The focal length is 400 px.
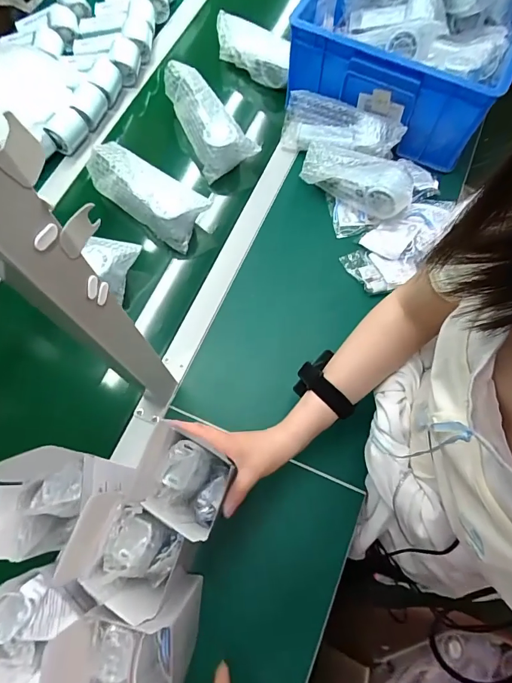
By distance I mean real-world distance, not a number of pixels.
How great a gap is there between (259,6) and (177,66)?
0.460m

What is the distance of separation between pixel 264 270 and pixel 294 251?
63mm

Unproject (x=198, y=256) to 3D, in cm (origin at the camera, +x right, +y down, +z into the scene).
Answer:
(-10.6, -15.6, 73.3)

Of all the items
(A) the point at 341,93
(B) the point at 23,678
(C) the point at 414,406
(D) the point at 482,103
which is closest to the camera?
(B) the point at 23,678

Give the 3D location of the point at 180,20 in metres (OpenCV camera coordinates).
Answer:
(-0.163, -0.698, 0.869)

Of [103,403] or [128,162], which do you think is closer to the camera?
[128,162]

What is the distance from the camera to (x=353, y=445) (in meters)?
0.548

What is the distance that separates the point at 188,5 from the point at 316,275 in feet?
2.332

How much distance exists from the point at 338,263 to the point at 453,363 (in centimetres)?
39.4

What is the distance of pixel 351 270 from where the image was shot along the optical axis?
64.7 centimetres

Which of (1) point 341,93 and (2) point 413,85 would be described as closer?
(2) point 413,85

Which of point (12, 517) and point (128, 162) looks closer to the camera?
point (12, 517)

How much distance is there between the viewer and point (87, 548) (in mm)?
322

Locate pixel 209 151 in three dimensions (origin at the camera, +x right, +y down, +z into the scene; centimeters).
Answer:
(-8.0, -32.7, 68.5)

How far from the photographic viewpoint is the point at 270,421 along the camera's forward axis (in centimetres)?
58.5

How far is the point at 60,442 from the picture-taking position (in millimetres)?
859

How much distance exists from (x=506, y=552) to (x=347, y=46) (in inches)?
26.43

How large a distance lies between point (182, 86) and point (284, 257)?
0.352 m

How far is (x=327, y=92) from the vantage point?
0.676 meters

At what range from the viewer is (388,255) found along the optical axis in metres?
0.638

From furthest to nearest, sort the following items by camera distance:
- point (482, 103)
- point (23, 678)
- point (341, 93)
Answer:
point (341, 93), point (482, 103), point (23, 678)

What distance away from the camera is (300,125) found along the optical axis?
696 millimetres

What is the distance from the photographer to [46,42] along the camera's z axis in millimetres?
777
